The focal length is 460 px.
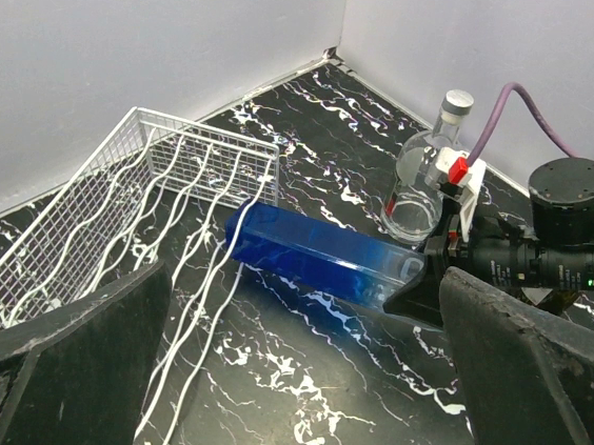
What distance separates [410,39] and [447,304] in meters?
0.80

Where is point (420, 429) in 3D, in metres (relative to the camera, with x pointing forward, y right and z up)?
(0.514, 0.141, -0.235)

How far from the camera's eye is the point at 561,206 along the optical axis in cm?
34.2

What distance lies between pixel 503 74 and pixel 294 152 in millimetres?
365

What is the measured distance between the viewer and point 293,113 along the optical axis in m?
0.84

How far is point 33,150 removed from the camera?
66.1 cm

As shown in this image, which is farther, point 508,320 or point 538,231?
point 538,231

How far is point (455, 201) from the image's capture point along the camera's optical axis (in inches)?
16.89

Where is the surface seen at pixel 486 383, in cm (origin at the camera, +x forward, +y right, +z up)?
(10.9, 4.6, -3.9)

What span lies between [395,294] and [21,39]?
1.779 ft

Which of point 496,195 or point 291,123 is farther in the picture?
point 291,123

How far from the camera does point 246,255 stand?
1.839 feet

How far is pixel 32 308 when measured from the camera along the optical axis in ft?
1.88

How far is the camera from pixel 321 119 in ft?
2.73

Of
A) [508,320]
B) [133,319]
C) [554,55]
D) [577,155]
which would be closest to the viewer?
[508,320]

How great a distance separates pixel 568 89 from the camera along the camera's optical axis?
2.165 feet

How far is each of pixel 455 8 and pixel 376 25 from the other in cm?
18.1
